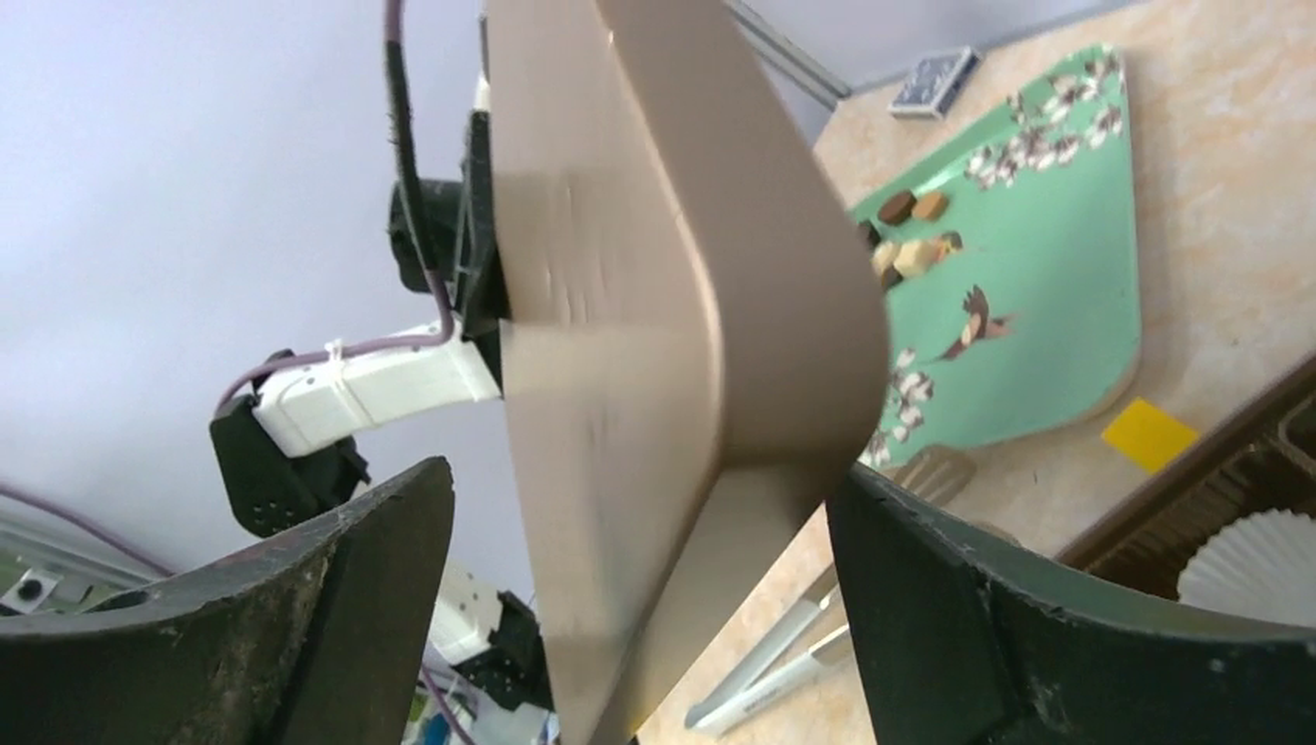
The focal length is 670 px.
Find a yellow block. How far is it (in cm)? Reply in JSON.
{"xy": [1149, 435], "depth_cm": 30.2}
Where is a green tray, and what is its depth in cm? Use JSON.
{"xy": [1029, 171], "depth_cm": 48.8}
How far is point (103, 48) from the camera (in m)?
0.741
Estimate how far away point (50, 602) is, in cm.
83.4
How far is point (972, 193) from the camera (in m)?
0.536
